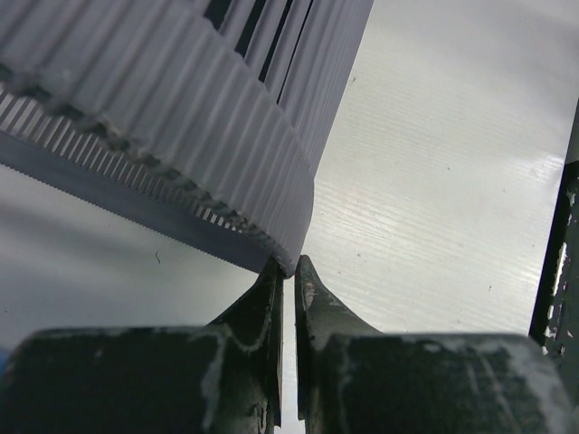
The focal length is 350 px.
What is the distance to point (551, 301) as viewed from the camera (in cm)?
30.0

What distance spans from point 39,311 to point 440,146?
0.330 meters

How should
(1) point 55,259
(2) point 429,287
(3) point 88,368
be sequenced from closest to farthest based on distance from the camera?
(3) point 88,368 → (1) point 55,259 → (2) point 429,287

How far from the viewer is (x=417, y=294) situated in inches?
11.14

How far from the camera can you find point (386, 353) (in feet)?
0.107

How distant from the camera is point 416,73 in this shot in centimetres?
30.2

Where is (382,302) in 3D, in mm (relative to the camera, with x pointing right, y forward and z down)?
(69, 278, 68)

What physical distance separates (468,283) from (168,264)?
23.9cm

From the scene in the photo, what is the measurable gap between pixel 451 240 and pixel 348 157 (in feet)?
0.362

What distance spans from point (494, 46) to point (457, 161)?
0.117 metres

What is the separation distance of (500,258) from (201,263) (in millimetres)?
246

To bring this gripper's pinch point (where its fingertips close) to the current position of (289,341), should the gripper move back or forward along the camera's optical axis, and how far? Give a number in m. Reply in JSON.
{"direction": "forward", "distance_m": 0.114}

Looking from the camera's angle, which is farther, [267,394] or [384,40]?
[384,40]

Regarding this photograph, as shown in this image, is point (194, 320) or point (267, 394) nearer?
point (267, 394)

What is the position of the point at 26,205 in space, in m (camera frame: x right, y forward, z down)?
(-0.189, 0.246, -0.007)

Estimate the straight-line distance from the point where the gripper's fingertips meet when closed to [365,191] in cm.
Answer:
15.3

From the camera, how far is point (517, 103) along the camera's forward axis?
0.315 metres

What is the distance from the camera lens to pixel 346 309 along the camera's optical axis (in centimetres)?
9.1

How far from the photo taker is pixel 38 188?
0.248 meters

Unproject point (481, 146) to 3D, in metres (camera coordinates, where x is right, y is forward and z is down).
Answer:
(0.162, 0.305, -0.061)

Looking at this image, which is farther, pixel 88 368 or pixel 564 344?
pixel 564 344

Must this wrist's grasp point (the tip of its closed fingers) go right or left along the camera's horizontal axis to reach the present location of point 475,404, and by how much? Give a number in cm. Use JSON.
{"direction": "right", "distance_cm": 1.8}

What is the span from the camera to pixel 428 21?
309 mm

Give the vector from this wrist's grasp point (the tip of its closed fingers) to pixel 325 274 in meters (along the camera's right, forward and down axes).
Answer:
(0.026, 0.124, 0.026)

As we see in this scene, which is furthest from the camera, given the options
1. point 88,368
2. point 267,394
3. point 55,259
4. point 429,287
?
point 429,287

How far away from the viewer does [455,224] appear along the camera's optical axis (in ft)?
0.965

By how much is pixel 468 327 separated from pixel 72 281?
30.4 cm
